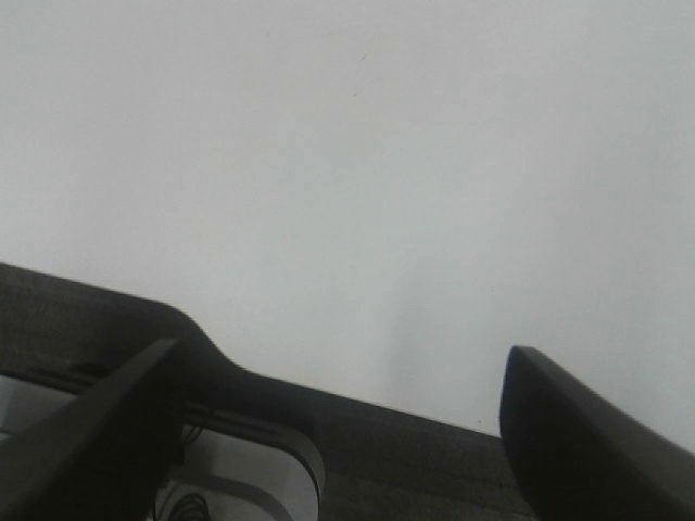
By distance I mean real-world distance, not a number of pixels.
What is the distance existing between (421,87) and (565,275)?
0.131m

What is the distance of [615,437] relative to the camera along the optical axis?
0.276ft

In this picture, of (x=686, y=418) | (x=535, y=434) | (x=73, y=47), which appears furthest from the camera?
(x=73, y=47)

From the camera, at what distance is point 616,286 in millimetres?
290

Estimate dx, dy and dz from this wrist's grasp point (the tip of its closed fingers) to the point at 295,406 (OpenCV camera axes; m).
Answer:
(-0.029, 0.060, 0.179)

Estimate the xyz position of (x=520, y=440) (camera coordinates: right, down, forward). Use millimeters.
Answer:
(35, 41, 112)

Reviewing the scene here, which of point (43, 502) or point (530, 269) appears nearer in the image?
point (43, 502)

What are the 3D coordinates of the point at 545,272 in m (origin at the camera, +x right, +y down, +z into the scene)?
(0.106, 0.017, 0.293)

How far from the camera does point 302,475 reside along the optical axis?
287mm

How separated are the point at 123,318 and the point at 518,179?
0.773ft

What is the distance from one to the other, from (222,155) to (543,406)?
0.826 ft

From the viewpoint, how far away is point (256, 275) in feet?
0.993

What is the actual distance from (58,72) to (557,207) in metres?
0.301

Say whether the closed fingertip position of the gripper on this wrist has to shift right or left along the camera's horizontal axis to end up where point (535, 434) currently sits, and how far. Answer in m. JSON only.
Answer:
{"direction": "right", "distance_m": 0.036}

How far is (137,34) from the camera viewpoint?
328 mm

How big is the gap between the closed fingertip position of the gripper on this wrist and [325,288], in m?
0.179

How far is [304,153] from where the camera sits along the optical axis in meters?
0.310

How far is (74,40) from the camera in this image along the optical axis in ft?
1.082

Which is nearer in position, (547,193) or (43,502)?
(43,502)

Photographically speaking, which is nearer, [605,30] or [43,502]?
[43,502]

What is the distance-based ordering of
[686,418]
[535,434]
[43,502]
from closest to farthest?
1. [43,502]
2. [535,434]
3. [686,418]

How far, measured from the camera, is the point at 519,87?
12.15 inches

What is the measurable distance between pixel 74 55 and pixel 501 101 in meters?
0.253

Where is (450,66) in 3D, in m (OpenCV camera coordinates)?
(0.059, -0.100, 0.313)

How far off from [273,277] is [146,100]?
131 millimetres

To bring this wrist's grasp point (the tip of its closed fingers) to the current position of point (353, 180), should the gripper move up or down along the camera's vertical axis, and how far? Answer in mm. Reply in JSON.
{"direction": "up", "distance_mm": 66}

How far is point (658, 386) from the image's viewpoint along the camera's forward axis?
281 millimetres
